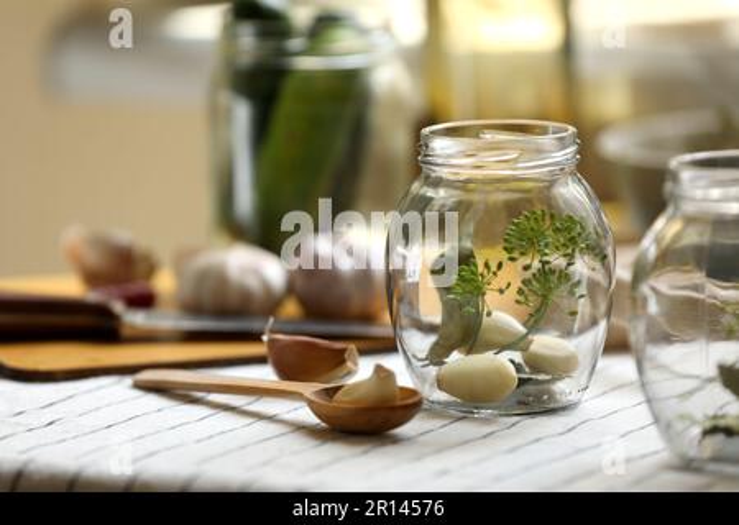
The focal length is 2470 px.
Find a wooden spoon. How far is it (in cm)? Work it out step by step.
Position in the image: (294, 389)
Endpoints: (133, 376), (413, 415)
Size in the image = √((413 - 133)² + (415 - 376)²) = 283 px
Physical size ≈ 10.4 cm
Distance = focal length × physical size / size in the image = 2470 × 10.4 / 283 = 90.8 cm
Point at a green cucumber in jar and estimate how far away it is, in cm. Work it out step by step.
Position in the image: (311, 128)
Endpoints: (270, 248), (350, 22)
Size in the image = √((350 - 270)² + (248 - 22)²) = 240 px
Physical size ≈ 11.7 cm
Distance = focal length × physical size / size in the image = 2470 × 11.7 / 240 = 120.4 cm
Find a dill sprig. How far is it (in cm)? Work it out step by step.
Position in the image: (539, 264)
Endpoints: (459, 301), (592, 233)
Size in the image = √((592 - 459)² + (301 - 233)²) = 149 px
Physical size ≈ 5.6 cm
Distance = focal length × physical size / size in the image = 2470 × 5.6 / 149 = 92.8 cm
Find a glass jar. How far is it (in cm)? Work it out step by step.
Position in the image: (501, 268)
Endpoints: (498, 120), (501, 412)
Size in the image = √((501 - 498)² + (412 - 120)²) = 292 px
Physical size ≈ 11.1 cm
Distance = focal length × physical size / size in the image = 2470 × 11.1 / 292 = 93.9 cm
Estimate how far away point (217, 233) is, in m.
1.229
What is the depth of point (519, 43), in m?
1.355
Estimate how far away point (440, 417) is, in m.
0.934
